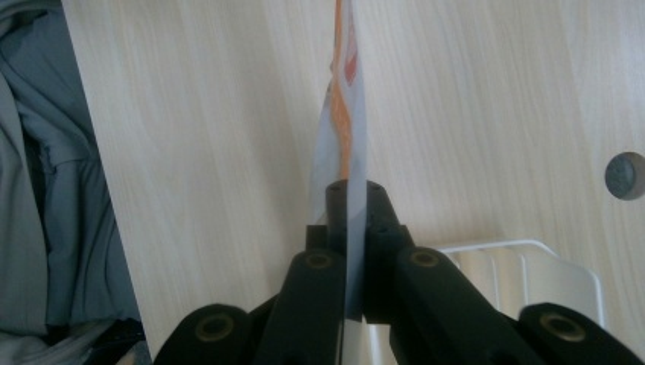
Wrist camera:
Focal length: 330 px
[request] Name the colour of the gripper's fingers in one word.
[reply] Black
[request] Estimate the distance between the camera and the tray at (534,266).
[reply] 28.5 cm
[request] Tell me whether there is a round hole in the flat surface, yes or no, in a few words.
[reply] Yes, at the right side.
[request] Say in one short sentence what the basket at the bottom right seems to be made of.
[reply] The basket seems to be made of plastic.
